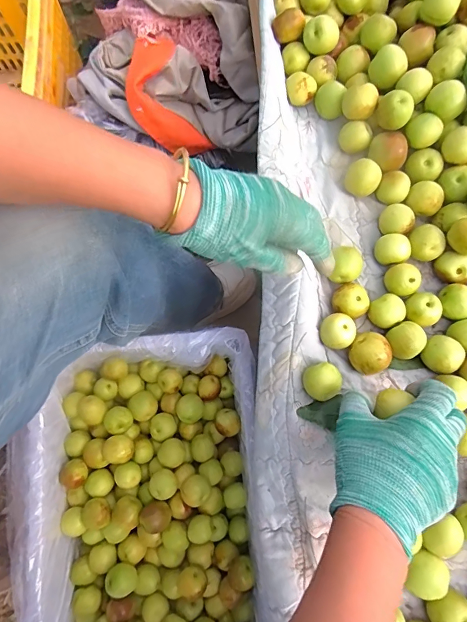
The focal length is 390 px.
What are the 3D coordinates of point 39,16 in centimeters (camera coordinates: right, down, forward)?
(-26.7, -40.5, 53.3)

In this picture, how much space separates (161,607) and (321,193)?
557 millimetres

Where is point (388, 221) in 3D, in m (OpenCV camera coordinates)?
(0.161, -0.093, 0.405)

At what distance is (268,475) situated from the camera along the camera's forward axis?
381mm

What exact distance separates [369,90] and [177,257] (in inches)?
10.65

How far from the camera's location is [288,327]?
0.385m

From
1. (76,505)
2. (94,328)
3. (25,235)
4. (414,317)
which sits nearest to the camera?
(25,235)

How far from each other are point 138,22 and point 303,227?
1.472ft

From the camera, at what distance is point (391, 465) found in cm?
27.6

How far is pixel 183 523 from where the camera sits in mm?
522

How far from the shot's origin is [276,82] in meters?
0.417

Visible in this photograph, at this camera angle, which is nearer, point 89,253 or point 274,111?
point 89,253

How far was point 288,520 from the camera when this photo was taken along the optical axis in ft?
1.223

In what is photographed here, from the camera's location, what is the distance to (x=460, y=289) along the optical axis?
0.389m

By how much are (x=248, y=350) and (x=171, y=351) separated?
0.335 feet

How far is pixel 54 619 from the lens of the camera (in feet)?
1.560

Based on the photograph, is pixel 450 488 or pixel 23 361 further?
pixel 23 361

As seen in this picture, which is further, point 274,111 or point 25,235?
point 274,111

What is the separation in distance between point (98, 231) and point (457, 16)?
1.410ft

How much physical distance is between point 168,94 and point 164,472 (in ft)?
1.679

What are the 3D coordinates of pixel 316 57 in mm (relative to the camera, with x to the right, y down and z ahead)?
(93, -283, 435)

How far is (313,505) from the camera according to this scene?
35.9cm

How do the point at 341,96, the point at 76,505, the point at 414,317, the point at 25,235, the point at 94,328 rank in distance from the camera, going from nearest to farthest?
the point at 25,235, the point at 94,328, the point at 414,317, the point at 341,96, the point at 76,505
